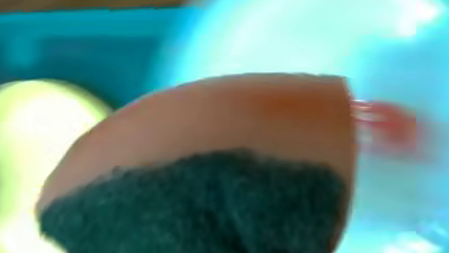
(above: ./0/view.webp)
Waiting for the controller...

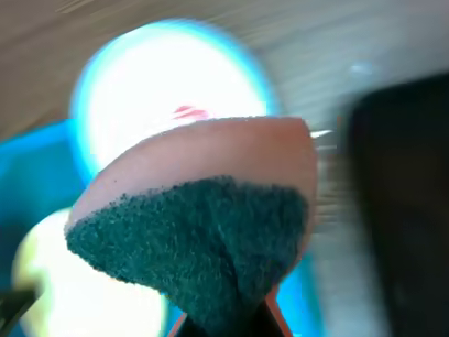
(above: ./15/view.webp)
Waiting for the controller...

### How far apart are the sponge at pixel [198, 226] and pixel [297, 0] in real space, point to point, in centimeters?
29.9

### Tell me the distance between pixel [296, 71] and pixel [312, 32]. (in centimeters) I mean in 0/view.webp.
2.1

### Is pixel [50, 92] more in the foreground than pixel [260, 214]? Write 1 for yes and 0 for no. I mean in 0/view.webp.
0

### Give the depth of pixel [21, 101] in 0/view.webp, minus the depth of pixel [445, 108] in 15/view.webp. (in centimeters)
4.4

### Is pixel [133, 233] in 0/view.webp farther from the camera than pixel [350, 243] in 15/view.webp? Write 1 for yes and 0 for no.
0

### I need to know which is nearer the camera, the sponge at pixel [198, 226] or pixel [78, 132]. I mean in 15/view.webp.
sponge at pixel [198, 226]

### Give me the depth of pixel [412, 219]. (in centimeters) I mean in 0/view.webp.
21.7

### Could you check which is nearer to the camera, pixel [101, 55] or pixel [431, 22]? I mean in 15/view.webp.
pixel [431, 22]

